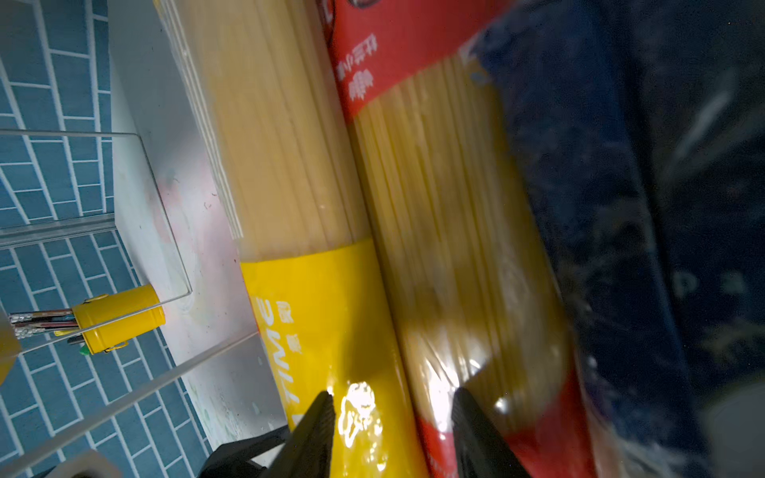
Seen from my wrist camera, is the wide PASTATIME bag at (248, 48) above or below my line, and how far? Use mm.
Up: 102 millimeters
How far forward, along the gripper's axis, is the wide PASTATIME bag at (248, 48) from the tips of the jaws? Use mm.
39 millimeters
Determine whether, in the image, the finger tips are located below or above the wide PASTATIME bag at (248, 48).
Below
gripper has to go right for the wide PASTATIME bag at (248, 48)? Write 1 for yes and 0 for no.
0
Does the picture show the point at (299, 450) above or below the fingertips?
Below
